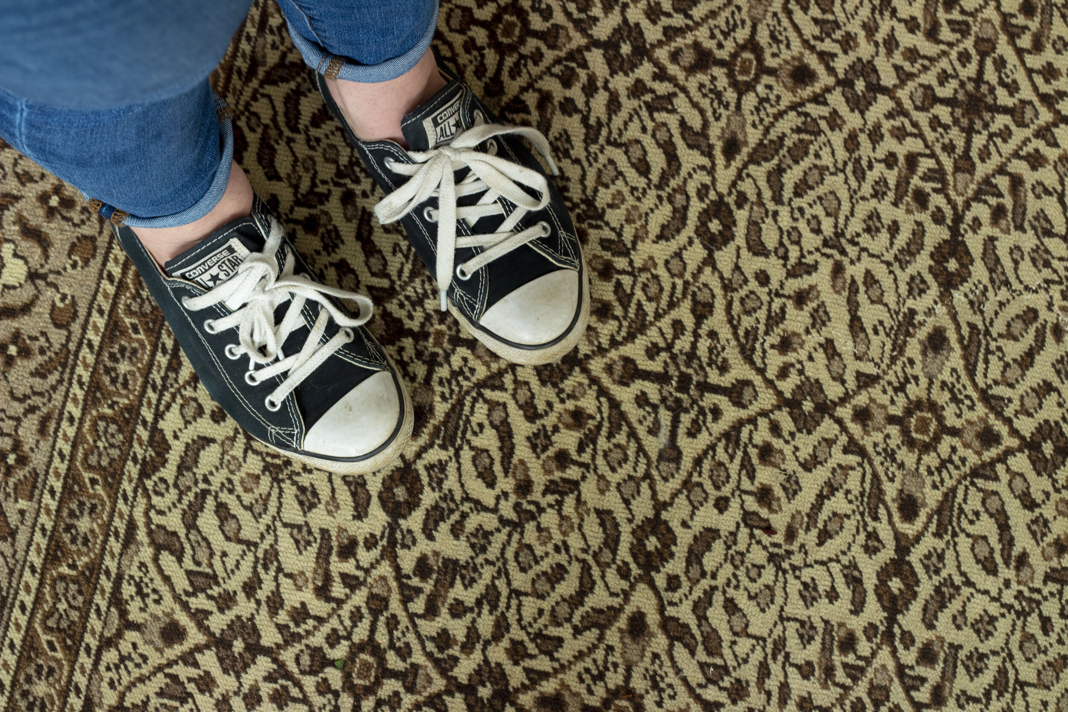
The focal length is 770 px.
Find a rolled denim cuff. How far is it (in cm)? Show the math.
Pixel: (195, 206)
Edges: (116, 224), (233, 160)
Apparent size = √((233 - 116)² + (224 - 160)²) = 133 px
Real size ≈ 7.9 cm
Depth = focal length · real size / apparent size = 770 · 7.9 / 133 = 45.7 cm
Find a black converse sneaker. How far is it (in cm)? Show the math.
Pixel: (483, 222)
Edges: (321, 75), (566, 353)
Apparent size = √((566 - 321)² + (353 - 75)²) = 371 px
Real size ≈ 25.9 cm
Depth = focal length · real size / apparent size = 770 · 25.9 / 371 = 53.8 cm
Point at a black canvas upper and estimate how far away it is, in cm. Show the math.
Pixel: (233, 370)
Edges: (128, 227), (370, 454)
Apparent size = √((370 - 128)² + (454 - 227)²) = 332 px
Real size ≈ 22.7 cm
Depth = focal length · real size / apparent size = 770 · 22.7 / 332 = 52.6 cm
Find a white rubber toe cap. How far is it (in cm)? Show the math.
Pixel: (536, 310)
Edges: (492, 332), (578, 287)
Apparent size = √((578 - 492)² + (332 - 287)²) = 97 px
Real size ≈ 6.7 cm
Depth = focal length · real size / apparent size = 770 · 6.7 / 97 = 53.2 cm
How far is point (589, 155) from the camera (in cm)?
60.3
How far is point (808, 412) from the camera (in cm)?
57.7
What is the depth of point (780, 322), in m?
0.58
